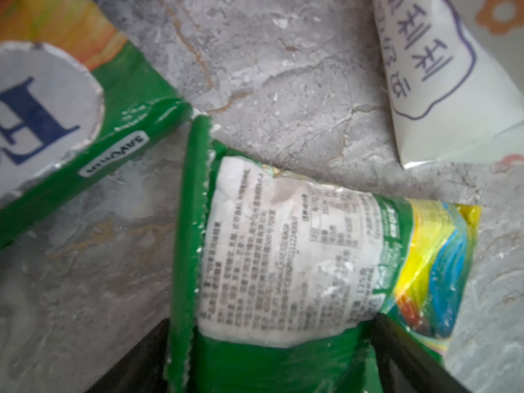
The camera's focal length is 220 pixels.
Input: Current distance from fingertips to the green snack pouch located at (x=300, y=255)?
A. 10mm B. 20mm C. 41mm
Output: C
